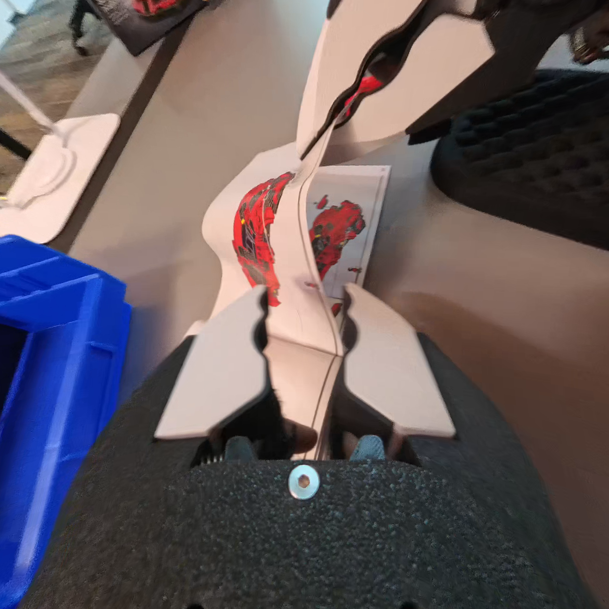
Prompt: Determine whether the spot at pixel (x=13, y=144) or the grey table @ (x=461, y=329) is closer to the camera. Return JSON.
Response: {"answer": "grey table @ (x=461, y=329)"}

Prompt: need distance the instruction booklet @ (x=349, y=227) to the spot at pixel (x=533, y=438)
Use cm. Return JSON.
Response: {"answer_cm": 18.7}

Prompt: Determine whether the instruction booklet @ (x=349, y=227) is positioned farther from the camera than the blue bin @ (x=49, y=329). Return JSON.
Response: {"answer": false}

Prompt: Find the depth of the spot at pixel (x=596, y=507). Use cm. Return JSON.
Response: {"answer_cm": 13.1}

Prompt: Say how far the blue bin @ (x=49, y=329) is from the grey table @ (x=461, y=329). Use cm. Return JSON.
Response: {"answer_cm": 39.8}

